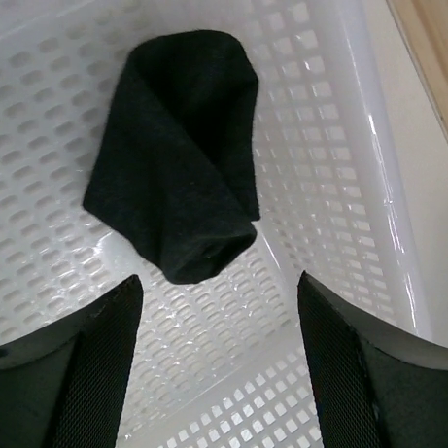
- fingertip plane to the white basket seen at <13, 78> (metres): 0.10
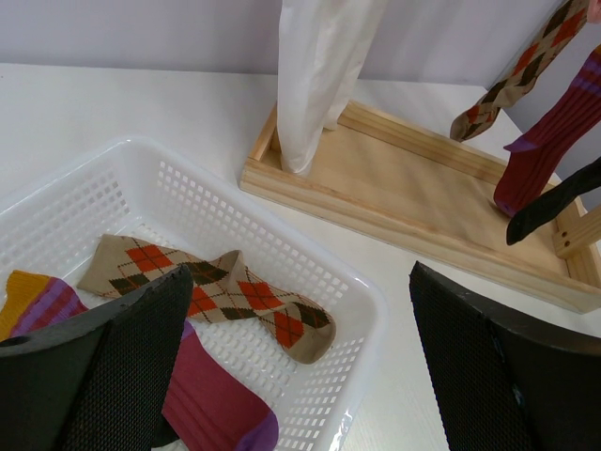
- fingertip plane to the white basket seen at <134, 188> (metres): 0.22
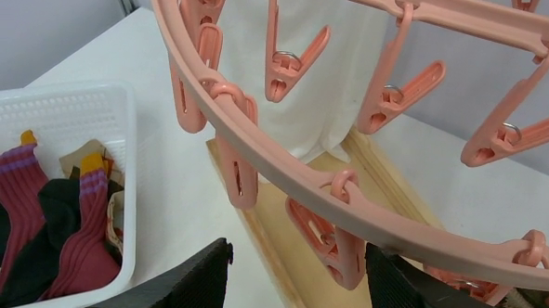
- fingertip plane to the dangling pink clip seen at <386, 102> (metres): 0.09
